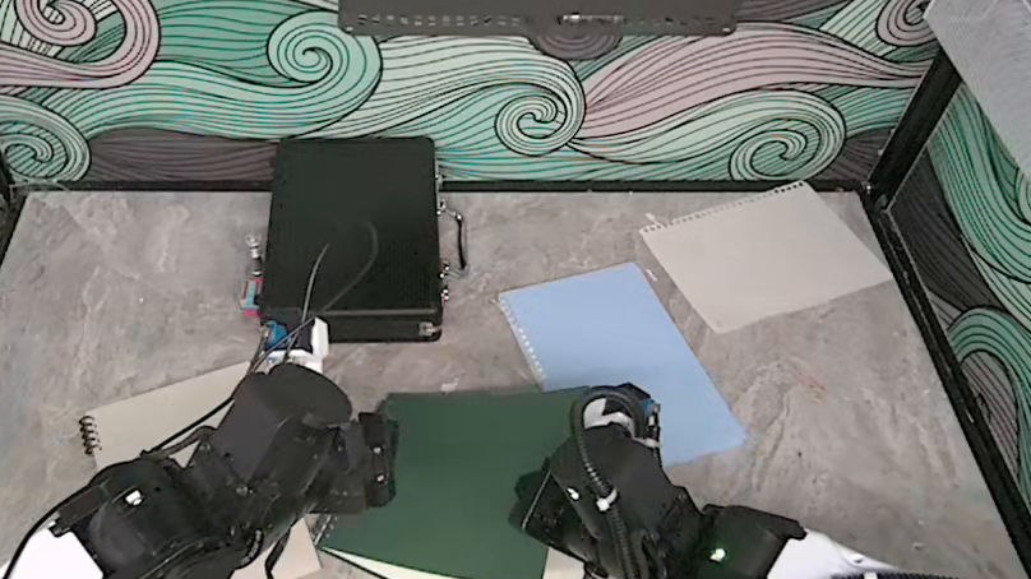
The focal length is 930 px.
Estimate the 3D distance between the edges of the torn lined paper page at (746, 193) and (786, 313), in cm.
18.8
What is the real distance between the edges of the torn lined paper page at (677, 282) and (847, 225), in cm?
25.4
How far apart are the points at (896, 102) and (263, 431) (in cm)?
100.8
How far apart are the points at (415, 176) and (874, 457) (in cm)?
61.7
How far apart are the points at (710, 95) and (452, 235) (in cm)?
37.2
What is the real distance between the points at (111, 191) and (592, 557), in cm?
83.2
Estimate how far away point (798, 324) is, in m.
1.098
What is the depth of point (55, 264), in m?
1.157
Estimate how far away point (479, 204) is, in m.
1.224
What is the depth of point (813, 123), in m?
1.224
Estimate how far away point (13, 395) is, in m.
1.034
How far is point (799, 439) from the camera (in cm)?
99.7
